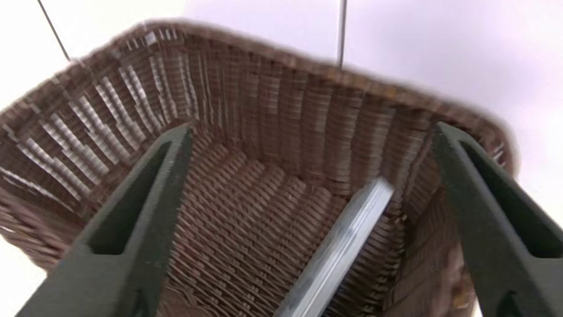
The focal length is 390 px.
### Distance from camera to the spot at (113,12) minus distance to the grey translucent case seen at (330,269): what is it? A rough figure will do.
158 millimetres

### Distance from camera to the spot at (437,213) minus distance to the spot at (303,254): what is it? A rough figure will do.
-57 millimetres

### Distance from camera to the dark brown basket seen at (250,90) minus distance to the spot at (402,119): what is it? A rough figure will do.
69 millimetres

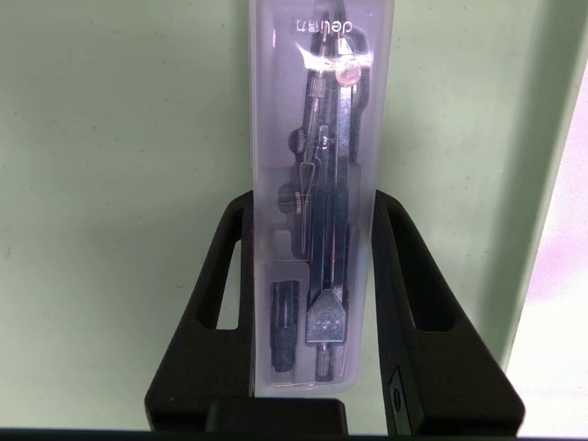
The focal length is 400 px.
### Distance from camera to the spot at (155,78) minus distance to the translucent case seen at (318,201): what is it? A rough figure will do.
-29 millimetres

